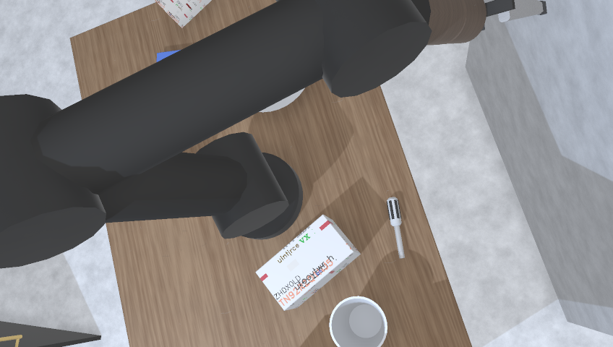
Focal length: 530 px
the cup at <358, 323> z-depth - 78.6 centimeters
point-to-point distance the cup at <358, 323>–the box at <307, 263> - 12.9 centimeters
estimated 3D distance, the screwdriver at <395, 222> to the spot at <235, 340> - 30.9 centimeters
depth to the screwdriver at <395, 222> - 78.9 centimeters
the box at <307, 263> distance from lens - 74.4 centimeters
